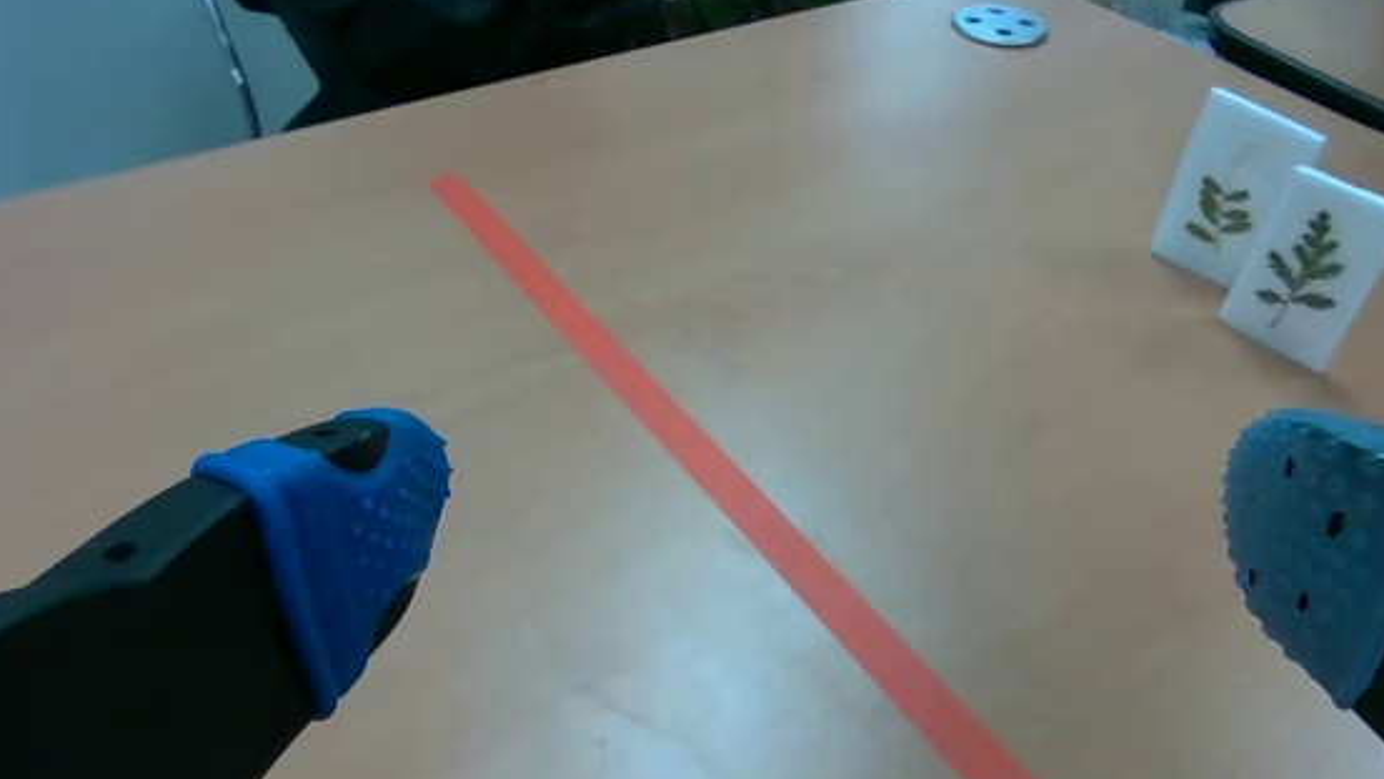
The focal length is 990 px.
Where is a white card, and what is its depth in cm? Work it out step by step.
Location: (1242, 151)
Endpoints: (1198, 271), (1271, 112)
Size in pixels = √((1271 - 1198)² + (271 - 112)²) = 175 px
Physical size ≈ 8.9 cm
Depth = focal length · physical size / size in pixels = 990 · 8.9 / 175 = 50.3 cm
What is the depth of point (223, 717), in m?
0.08
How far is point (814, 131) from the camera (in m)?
0.60
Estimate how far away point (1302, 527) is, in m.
0.10
